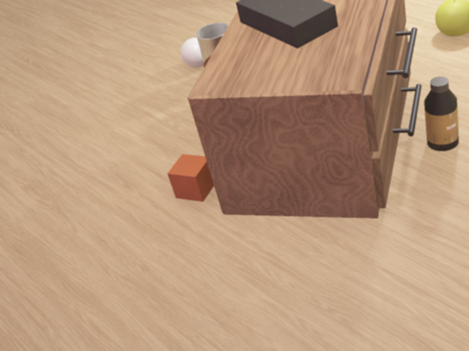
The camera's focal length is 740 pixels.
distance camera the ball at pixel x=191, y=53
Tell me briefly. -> Somewhere near 1.66 m.
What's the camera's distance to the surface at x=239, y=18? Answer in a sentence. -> The depth is 1.29 m.
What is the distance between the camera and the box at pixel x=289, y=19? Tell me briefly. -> Depth: 1.18 m.
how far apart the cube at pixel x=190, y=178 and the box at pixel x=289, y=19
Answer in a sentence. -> My estimate is 0.32 m.
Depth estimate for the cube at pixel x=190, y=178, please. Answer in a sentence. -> The cube at pixel x=190, y=178 sits about 1.28 m away.
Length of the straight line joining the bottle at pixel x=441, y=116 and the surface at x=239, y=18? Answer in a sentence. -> It's about 0.38 m.
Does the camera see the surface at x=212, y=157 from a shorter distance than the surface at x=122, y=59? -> Yes
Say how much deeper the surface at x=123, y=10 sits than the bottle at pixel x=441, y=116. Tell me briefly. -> 0.83 m, approximately.
